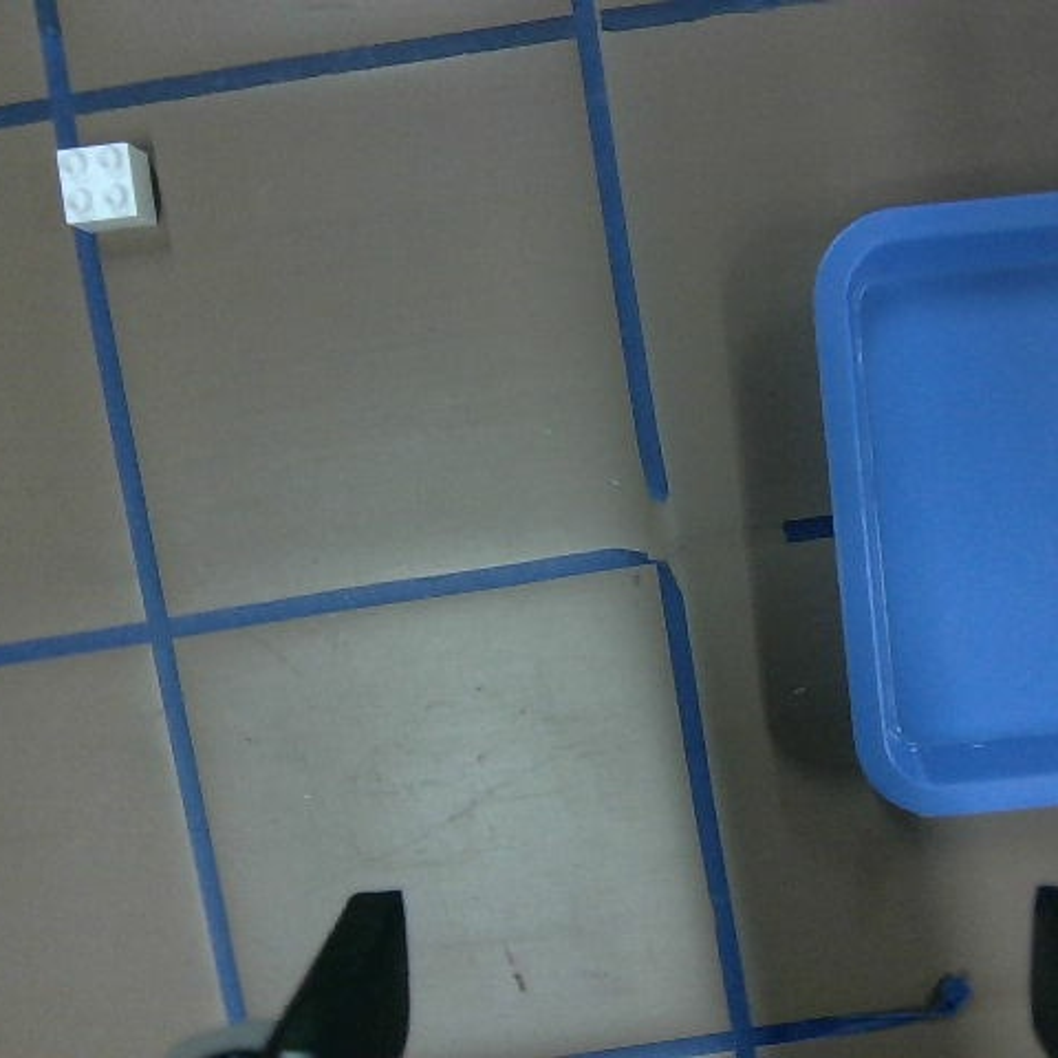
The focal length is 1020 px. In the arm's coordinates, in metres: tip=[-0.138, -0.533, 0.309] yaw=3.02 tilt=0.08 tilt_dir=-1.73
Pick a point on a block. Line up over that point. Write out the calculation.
Block: pixel (106, 188)
Where the gripper would land: (675, 631)
Gap right in the image ≈ -0.244 m
Gap up in the image ≈ 0.203 m
Image right, in the arm's axes = (cos(yaw), sin(yaw)) = (cos(3.02), sin(3.02)) = (-0.993, 0.121)
Image up, in the arm's axes = (-sin(yaw), cos(yaw)) = (-0.121, -0.993)
Move = gap right × image right + gap up × image up = -0.244 × (-0.993, 0.121) + 0.203 × (-0.121, -0.993) = (0.218, -0.231) m
New position = tip + move = (-0.138, -0.533) + (0.218, -0.231) = (0.080, -0.764) m
Length of the move = √(0.218² + (-0.231)²) = 0.318 m
Already lined up (within 0.02 m)? 0.318 ≥ 0.02, so no
